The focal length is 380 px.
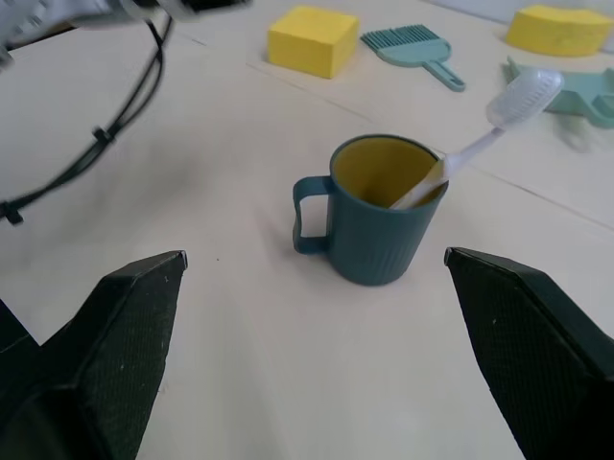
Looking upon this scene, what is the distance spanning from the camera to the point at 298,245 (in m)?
0.30

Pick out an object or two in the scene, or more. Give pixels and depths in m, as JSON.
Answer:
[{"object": "teal hand brush", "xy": [414, 45], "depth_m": 0.578}]

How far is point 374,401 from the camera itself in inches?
9.71

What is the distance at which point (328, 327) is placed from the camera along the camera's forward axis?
0.914 ft

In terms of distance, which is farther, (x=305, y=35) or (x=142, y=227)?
(x=305, y=35)

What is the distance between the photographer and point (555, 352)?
6.1 centimetres

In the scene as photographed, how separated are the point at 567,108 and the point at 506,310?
20.66 inches

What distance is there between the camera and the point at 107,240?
0.33m

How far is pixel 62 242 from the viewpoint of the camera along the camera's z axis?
32.3 cm

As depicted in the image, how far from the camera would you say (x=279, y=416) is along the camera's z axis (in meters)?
0.24

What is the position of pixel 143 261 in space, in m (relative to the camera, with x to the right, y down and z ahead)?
(-0.037, 0.008, 0.089)

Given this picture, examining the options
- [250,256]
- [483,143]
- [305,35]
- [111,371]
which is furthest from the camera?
[305,35]

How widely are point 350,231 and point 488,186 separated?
0.20 metres

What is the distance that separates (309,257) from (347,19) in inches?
15.24

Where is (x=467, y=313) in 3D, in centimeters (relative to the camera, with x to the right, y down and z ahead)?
(4.1, 2.1, 9.2)

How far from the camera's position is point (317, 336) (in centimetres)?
27.4

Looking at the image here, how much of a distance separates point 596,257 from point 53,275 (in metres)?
0.46

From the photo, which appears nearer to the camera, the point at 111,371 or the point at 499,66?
the point at 111,371
